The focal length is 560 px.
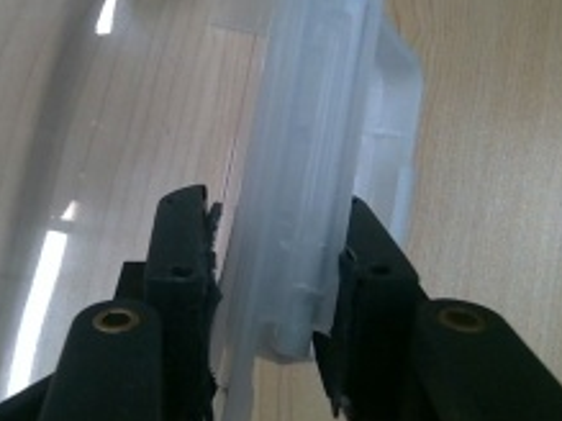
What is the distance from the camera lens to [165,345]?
0.07 m

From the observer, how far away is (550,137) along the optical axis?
0.20m

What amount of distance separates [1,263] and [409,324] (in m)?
0.14

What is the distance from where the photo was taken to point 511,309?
18.7 centimetres

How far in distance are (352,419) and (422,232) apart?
0.11 meters

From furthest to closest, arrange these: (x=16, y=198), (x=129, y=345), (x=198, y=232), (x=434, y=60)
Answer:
1. (x=434, y=60)
2. (x=16, y=198)
3. (x=198, y=232)
4. (x=129, y=345)

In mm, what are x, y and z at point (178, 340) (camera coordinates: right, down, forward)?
(-14, 17, 74)

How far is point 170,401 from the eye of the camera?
0.246ft

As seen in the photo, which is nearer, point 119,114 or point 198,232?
point 198,232

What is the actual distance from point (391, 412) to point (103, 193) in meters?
0.12

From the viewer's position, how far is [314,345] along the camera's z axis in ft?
0.27

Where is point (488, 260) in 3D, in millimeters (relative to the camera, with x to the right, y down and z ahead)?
(65, 16, 188)

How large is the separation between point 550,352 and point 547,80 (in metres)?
0.09

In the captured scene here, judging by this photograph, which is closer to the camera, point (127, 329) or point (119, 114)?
point (127, 329)

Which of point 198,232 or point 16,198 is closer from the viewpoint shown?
point 198,232

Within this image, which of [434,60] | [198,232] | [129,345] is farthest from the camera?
[434,60]

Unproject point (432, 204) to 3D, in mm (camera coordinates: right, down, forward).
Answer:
(47, -2, 187)

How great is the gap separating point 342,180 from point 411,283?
0.053ft

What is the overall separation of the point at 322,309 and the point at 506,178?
133 millimetres

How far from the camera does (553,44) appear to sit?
201 millimetres

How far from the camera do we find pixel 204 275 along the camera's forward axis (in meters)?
0.07

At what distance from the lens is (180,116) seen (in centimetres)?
17.8

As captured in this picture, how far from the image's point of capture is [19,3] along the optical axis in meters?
0.17
